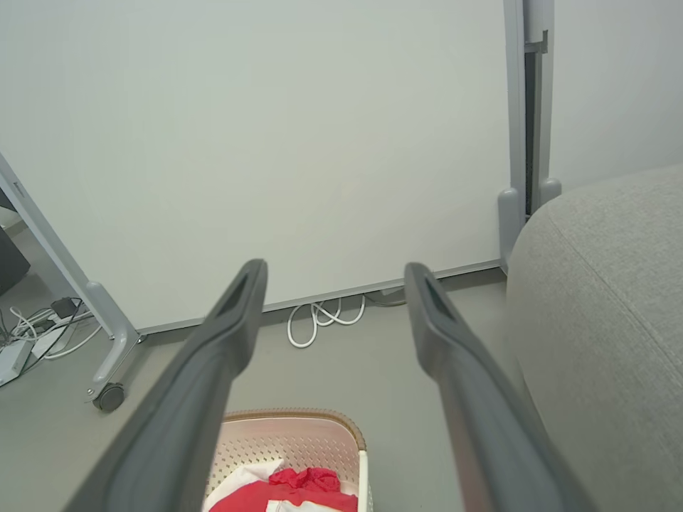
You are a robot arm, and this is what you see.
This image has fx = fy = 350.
- camera depth of the spot at pixel (360,227): 72.0 centimeters
- basket pixel: (306,433)
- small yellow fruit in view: no
